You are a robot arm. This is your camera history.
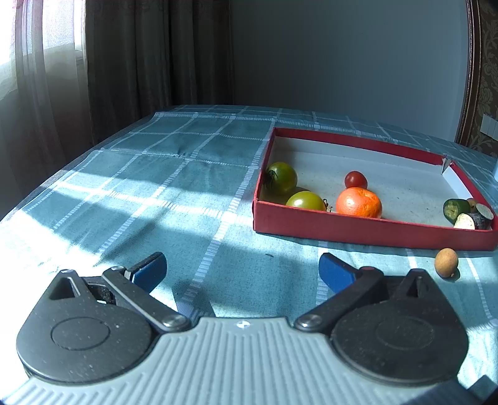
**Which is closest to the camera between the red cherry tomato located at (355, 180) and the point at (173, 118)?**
the red cherry tomato located at (355, 180)

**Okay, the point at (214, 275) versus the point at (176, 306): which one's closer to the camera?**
the point at (176, 306)

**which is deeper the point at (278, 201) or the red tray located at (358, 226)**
the point at (278, 201)

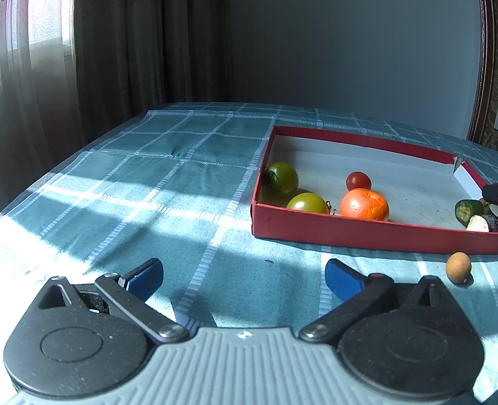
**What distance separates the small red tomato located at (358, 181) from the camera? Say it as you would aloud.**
twenty-three centimetres

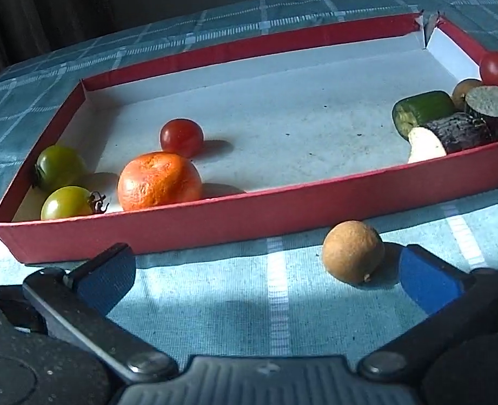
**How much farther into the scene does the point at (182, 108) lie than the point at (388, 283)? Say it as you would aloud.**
fifteen centimetres

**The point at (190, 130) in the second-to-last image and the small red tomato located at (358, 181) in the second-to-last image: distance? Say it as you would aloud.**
thirty centimetres

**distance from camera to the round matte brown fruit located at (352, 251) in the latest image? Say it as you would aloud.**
fifteen centimetres

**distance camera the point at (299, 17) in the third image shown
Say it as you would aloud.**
forty-two centimetres

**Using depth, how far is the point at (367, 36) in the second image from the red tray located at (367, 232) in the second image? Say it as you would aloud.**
one hundred six centimetres

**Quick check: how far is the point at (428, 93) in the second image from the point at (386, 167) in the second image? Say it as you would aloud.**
eighty-nine centimetres

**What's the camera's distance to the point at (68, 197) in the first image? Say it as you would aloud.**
twenty-four centimetres

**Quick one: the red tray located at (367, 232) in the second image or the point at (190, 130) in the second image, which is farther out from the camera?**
the point at (190, 130) in the second image

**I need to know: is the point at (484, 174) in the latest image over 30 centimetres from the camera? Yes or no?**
no

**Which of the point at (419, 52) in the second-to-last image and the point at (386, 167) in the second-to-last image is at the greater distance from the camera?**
the point at (419, 52) in the second-to-last image

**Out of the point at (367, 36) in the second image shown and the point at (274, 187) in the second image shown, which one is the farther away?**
the point at (367, 36) in the second image shown

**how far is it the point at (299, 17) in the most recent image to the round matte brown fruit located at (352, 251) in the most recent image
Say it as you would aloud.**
thirty-five centimetres

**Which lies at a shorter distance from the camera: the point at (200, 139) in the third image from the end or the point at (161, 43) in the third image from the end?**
the point at (200, 139) in the third image from the end

